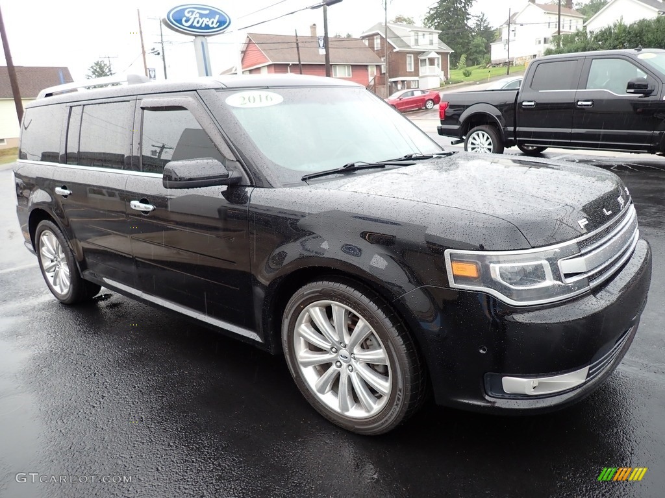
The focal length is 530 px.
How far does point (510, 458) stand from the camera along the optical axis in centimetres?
250

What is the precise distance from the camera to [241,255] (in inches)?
116

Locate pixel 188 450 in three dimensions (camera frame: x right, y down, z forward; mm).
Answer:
(-739, 1031, 2729)

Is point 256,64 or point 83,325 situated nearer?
point 83,325

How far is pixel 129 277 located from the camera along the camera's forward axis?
12.8 ft

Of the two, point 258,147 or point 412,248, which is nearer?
point 412,248

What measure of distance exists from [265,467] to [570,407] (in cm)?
163

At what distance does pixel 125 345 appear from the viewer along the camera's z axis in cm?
404

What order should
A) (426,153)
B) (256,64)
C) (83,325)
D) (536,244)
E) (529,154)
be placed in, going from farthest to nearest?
(256,64) > (529,154) > (83,325) > (426,153) > (536,244)

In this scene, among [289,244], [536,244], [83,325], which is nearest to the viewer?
[536,244]

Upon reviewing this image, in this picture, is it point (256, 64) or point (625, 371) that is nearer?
point (625, 371)

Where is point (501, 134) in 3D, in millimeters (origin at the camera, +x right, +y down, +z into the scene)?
(3275, -2227, 10367)

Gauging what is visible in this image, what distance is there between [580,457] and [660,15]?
38203 mm

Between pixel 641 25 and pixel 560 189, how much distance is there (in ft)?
117

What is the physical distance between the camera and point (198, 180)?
9.15 feet

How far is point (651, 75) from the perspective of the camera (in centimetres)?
834

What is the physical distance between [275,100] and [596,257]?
2084 mm

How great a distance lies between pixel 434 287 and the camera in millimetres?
2248

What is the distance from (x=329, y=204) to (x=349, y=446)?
1207 millimetres

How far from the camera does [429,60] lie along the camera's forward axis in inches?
2338

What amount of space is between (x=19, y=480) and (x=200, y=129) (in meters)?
2.07

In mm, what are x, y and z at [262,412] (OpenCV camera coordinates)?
(-393, 923, 3004)

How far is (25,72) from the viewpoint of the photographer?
52688mm
